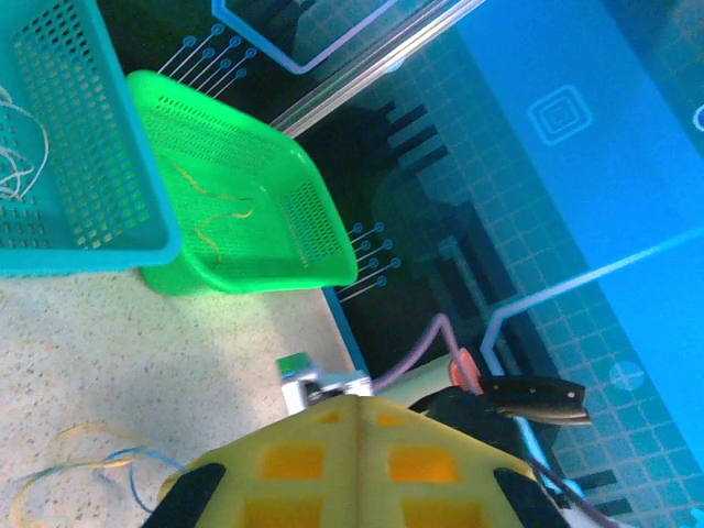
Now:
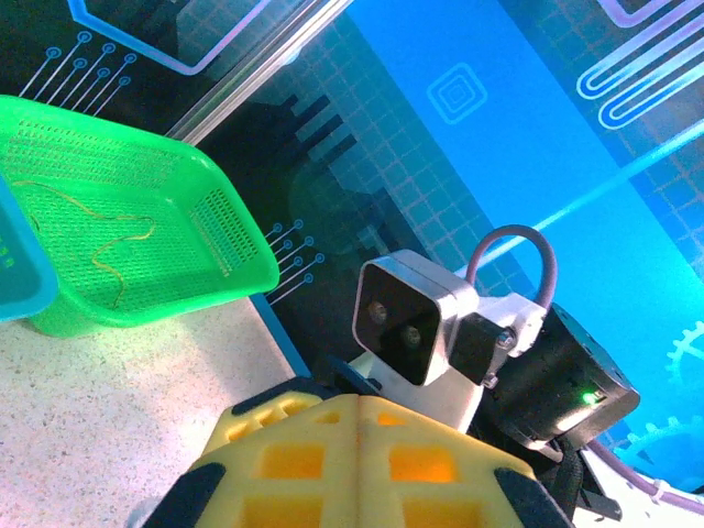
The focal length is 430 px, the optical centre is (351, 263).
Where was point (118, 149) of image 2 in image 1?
[230, 133]
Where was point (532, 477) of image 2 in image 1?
on the gripper
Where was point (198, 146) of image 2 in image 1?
[296, 140]
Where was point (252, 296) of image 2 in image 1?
[326, 290]
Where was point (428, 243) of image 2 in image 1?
[509, 261]
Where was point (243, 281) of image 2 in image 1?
[323, 272]
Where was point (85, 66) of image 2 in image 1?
[212, 56]
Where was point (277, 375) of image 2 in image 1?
[340, 369]
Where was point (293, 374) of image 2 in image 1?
[353, 370]
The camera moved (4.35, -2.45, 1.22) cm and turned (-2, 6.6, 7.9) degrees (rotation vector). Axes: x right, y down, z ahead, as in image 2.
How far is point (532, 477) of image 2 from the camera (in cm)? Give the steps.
Same point in image 1: it moves with the camera, so can't triangulate
Estimated depth ≈ 6.1 cm
